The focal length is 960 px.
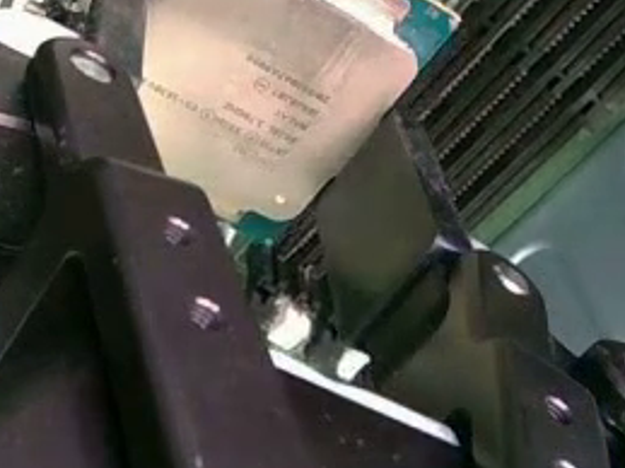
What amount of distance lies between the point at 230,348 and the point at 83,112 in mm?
35

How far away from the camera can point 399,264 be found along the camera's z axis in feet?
0.44

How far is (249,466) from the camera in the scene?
0.07 metres

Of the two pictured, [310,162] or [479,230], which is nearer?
[310,162]

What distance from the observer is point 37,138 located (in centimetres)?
10.0

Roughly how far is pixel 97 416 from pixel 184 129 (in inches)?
3.27

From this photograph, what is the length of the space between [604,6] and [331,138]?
7.4 cm

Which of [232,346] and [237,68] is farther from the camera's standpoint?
[237,68]

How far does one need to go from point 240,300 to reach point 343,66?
2.81 inches

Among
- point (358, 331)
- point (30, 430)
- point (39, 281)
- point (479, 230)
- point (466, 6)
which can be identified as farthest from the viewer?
point (479, 230)

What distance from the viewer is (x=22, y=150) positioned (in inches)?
3.97

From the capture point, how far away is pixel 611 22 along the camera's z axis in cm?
19.7

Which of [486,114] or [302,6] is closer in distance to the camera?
[302,6]

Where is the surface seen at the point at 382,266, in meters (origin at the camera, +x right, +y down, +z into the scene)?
(0.010, 0.004, 0.138)

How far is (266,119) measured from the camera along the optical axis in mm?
151

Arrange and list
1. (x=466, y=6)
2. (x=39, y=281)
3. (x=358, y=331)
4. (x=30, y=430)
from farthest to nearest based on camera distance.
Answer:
(x=466, y=6)
(x=358, y=331)
(x=39, y=281)
(x=30, y=430)

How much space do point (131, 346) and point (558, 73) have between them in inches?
5.87

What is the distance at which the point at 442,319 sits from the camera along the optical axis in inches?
4.91

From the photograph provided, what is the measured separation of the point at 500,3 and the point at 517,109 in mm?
25

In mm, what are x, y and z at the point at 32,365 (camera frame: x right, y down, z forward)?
(-22, 10, 74)

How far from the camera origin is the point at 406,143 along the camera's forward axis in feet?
0.48

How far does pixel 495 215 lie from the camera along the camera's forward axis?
0.742 feet

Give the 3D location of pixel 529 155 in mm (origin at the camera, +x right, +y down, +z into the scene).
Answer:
(47, -17, 216)
